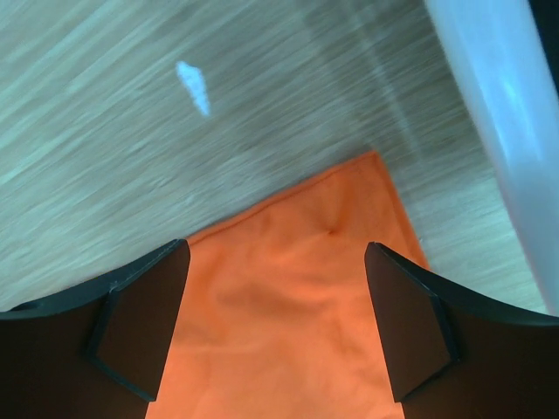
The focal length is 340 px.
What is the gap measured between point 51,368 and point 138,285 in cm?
3.7

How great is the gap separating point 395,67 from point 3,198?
0.247 metres

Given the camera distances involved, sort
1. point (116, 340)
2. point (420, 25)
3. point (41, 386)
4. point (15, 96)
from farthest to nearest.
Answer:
point (15, 96) → point (420, 25) → point (116, 340) → point (41, 386)

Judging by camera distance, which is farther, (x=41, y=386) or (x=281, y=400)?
(x=281, y=400)

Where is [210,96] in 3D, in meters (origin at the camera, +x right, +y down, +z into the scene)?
(-0.036, -0.057, 0.173)

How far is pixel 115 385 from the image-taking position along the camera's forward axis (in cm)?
8.7

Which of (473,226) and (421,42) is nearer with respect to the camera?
(421,42)

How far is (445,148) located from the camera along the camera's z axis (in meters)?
0.163

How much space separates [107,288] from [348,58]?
136 millimetres

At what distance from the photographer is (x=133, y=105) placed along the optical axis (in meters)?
0.182

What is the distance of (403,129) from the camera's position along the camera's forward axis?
16.3cm

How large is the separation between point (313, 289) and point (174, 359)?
119mm

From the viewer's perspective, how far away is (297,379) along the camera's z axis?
0.751 feet

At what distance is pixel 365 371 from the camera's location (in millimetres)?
217

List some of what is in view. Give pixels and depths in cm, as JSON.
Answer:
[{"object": "orange shirt", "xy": [288, 341], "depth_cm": 21.9}]

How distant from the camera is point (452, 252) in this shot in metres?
0.181

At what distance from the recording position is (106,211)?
8.23 inches

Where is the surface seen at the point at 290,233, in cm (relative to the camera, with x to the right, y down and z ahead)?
(0.5, 1.4, 19.1)
